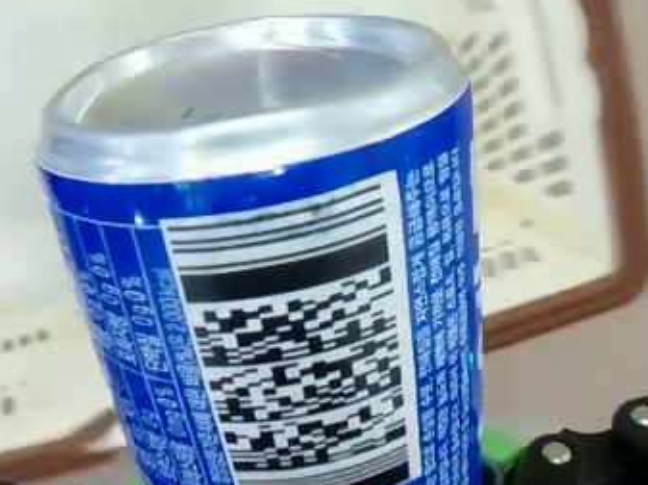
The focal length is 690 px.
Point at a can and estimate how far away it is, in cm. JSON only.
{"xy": [258, 179], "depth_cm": 7.4}
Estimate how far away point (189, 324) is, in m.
0.082
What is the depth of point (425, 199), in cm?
8.3
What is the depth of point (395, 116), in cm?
7.7
